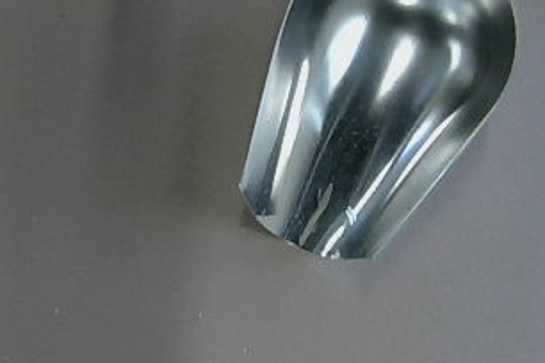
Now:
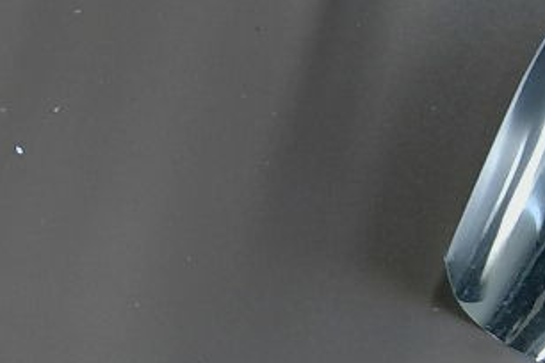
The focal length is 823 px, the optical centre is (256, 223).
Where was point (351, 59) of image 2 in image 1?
[146, 32]
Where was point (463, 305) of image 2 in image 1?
[261, 220]
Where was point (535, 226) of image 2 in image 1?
[308, 149]
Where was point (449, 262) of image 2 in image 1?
[244, 188]
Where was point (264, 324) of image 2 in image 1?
[107, 264]
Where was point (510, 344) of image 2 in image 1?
[302, 245]
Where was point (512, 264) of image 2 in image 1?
[294, 182]
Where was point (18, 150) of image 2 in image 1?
out of view
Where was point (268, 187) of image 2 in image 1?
[92, 149]
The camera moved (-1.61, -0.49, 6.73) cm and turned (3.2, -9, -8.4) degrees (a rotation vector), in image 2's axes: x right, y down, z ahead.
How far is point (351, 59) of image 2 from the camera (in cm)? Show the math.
Same point in image 1: (146, 32)
Lens distortion: small
Without the rotation = (146, 32) rotated by (-3.2, 9, 8.4) degrees = (301, 76)
Disparity in x = 301 − 351 = -50 px
Pixels from centre = 301 − 256 = 45 px
Depth = (focal length × move right − pixels from centre × move ahead) / disparity = (823 × (-1.61) − 45 × 6.73) / (-50) = (-1325.03 − 302.85) / (-50) = -1627.88 / (-50) = 32.6 cm
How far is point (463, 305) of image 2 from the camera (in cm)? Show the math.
Same point in image 1: (261, 220)
Lens distortion: small
Without the rotation = (261, 220) rotated by (-3.2, 9, 8.4) degrees = (388, 277)
Disparity in x = 388 − 463 = -75 px
Pixels from centre = 388 − 256 = 132 px
Depth = (focal length × move right − pixels from centre × move ahead) / disparity = (823 × (-1.61) − 132 × 6.73) / (-75) = (-1325.03 − 888.36) / (-75) = -2213.39 / (-75) = 29.5 cm
